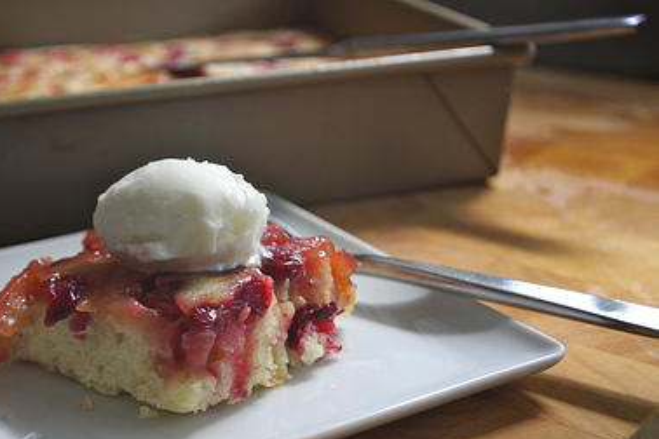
Measured end to end, the scoop of vanilla ice cream is approximately 5.3 centimetres.
